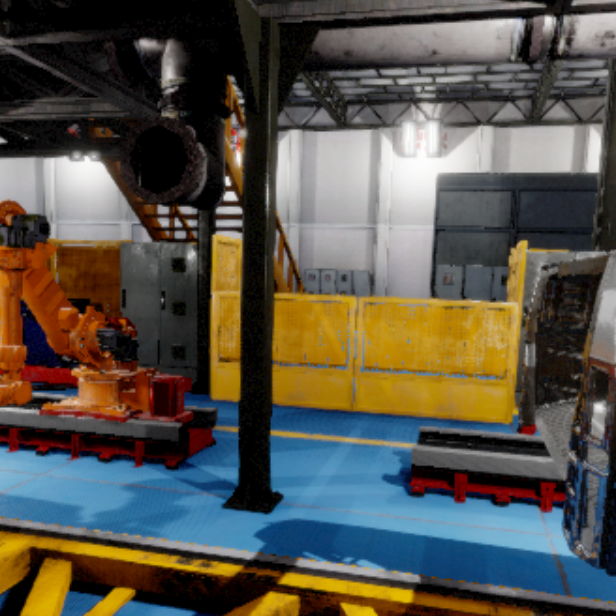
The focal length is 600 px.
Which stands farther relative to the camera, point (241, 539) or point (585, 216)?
point (585, 216)

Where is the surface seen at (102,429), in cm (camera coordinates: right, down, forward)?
(-184, 111, 535)

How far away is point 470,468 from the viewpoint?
455 centimetres

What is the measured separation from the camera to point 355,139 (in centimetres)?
2602

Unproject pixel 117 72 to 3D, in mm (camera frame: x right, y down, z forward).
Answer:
(-1455, -1776, 4862)

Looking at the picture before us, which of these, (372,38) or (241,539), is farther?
(372,38)

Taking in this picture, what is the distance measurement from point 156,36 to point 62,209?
2724 centimetres

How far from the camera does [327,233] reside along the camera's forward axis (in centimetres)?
2645

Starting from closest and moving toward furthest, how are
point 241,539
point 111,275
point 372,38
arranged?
point 241,539
point 372,38
point 111,275

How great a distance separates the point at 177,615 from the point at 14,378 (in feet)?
7.87

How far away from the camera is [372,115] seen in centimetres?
2586

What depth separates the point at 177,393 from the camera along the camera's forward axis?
5.52 metres

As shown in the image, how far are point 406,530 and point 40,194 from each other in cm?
3003

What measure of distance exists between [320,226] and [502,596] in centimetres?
2434

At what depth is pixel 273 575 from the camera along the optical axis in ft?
9.43

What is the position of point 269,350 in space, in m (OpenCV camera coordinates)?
(-0.28, 0.33, 4.36)

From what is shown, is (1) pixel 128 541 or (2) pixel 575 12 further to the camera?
(2) pixel 575 12

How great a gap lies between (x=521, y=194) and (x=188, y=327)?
31.9 ft

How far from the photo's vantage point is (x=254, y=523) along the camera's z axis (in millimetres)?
4057

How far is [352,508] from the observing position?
438 cm

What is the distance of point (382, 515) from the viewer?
4244 mm

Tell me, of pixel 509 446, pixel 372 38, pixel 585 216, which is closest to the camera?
pixel 372 38

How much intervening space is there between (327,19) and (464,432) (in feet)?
11.3
